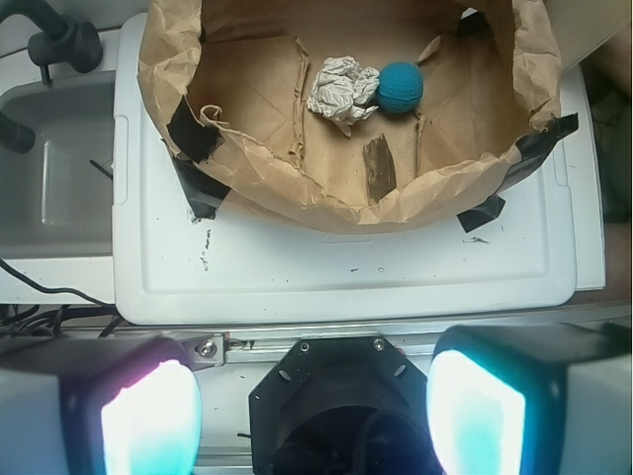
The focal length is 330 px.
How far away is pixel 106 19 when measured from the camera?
0.987ft

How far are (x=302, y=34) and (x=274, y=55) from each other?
0.032 meters

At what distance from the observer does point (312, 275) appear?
0.919ft

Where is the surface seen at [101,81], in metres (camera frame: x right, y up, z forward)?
(-0.200, 0.161, 0.311)

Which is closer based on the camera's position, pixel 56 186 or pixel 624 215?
pixel 624 215

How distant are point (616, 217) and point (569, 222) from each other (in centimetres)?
5.5

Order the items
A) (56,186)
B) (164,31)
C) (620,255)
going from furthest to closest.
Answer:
1. (56,186)
2. (620,255)
3. (164,31)

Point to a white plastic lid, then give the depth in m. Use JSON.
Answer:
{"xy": [345, 267], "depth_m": 0.280}

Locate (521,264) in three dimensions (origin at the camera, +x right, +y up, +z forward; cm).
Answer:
(19.5, -2.0, 27.8)

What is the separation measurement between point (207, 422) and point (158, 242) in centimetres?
16.1

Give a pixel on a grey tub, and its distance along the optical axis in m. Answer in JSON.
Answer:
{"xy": [48, 168], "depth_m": 0.345}

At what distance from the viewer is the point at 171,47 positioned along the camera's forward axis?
7.13 inches

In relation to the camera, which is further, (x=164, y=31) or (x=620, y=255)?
(x=620, y=255)

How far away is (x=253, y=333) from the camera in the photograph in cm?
27.7

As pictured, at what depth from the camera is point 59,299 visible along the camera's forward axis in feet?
0.953

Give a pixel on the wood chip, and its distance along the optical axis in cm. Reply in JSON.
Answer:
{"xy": [379, 166], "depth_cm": 26.7}

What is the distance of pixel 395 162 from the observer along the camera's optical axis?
0.932 feet

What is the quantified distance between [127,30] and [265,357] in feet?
1.109

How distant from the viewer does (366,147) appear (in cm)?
27.6

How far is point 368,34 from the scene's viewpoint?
286 mm
